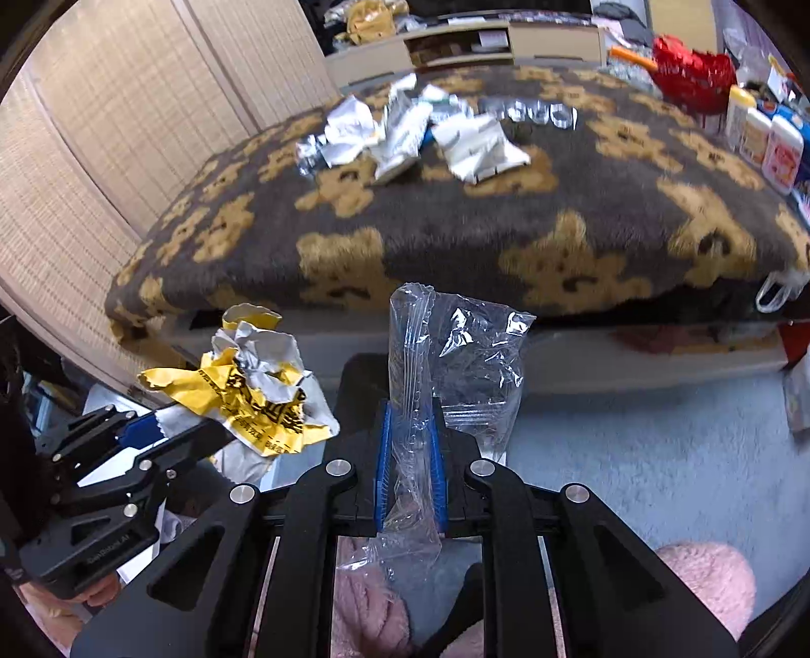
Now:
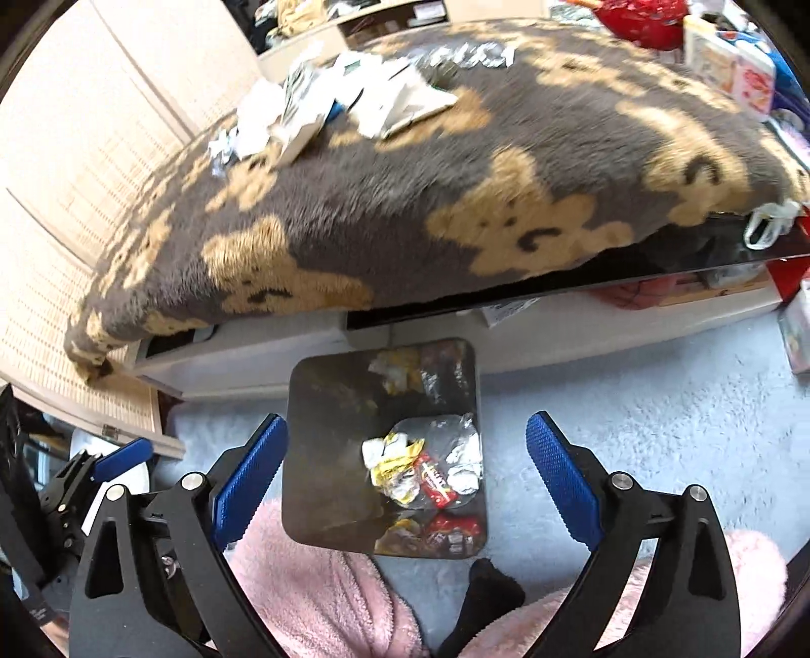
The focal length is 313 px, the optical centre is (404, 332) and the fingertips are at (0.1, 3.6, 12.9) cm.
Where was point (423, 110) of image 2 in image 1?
[504, 164]
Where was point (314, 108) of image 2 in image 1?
[409, 138]
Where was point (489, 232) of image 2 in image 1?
[544, 273]
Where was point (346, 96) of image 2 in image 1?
[440, 135]
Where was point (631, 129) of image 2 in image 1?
[663, 206]
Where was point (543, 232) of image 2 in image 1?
[585, 279]
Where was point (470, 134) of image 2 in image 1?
[541, 196]
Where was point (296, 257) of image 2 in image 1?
[386, 266]
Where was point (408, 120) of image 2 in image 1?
[492, 170]
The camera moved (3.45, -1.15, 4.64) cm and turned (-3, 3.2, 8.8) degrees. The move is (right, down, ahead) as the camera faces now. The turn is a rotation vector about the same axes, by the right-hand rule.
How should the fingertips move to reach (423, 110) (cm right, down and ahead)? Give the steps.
Same point in image 1: (504, 164)
Lens distortion: too large to triangulate
Depth by eye ≈ 17.2 cm
Right of the camera ≈ 1.3 cm
Down from the camera ≈ -15.0 cm
From the fingertips = (right, down, depth) - fingertips = (1.3, -15.0, 17.2) - (0.1, 3.6, 12.9) = (1.2, -18.6, 4.3) cm
Would closing now pinch that exact spot? no
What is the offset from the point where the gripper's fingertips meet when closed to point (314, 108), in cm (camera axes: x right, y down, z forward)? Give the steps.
Same point in image 1: (409, 138)
Lens distortion: too large to triangulate
Depth by eye ≈ 20.6 cm
Right of the camera ≈ -7.6 cm
Down from the camera ≈ -19.0 cm
From the fingertips = (right, down, depth) - fingertips = (-7.6, -19.0, 20.6) - (0.1, 3.6, 12.9) = (-7.7, -22.6, 7.7) cm
Would closing now pinch that exact spot? no
